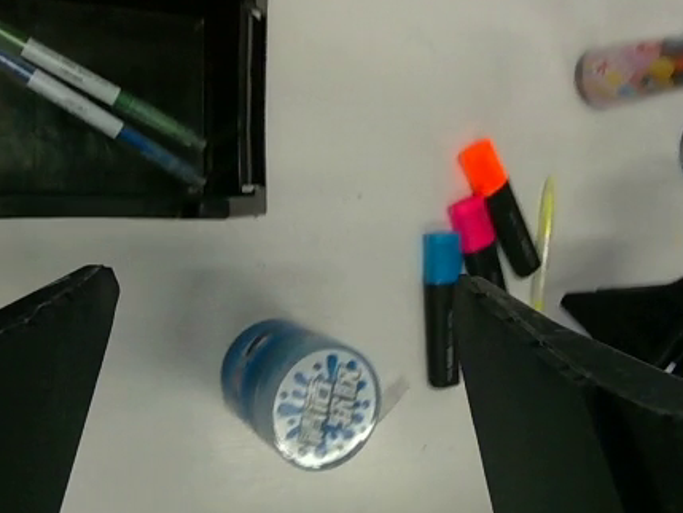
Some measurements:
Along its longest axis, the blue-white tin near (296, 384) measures 8.9 cm.
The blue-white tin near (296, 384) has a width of 6.0 cm.
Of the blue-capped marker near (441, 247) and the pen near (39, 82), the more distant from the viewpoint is the blue-capped marker.
